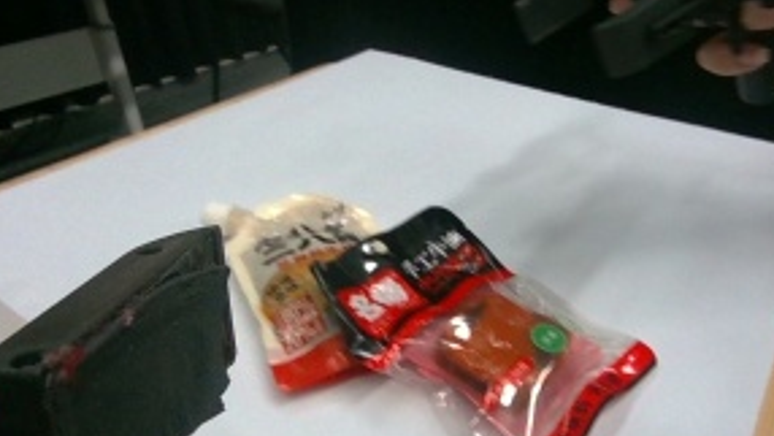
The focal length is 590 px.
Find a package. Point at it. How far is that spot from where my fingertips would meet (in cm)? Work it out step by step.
Where the fingertips would meet: at (507, 272), depth ~ 11.4 cm
Package: at (458, 326), depth ~ 28.1 cm
Ahead = object depth - fingertip depth = 28.1 - 11.4 = 16.7 cm
Right of the fingertips ~ -0.9 cm
Down from the fingertips ~ 3.7 cm
Straight-line distance = sqrt(ahead**2 + right**2 + down**2) = sqrt(16.7**2 + (-0.9)**2 + 3.7**2) = 17.1 cm
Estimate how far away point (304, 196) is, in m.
0.398
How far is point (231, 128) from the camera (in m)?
0.521
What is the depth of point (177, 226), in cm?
39.1
